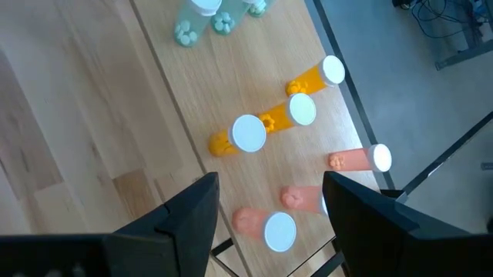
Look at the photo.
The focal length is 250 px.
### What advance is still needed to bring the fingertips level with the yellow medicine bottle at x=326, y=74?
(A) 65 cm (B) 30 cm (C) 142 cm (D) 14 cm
D

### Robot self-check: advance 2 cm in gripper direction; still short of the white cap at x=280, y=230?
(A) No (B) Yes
B

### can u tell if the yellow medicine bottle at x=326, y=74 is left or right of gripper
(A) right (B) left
A

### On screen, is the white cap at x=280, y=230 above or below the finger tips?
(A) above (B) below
B

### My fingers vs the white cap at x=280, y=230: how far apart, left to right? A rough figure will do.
1 cm to the right

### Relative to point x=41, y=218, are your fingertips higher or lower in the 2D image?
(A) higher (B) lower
A

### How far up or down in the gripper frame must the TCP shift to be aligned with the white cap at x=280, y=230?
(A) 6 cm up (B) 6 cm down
B

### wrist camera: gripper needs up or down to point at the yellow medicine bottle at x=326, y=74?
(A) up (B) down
A

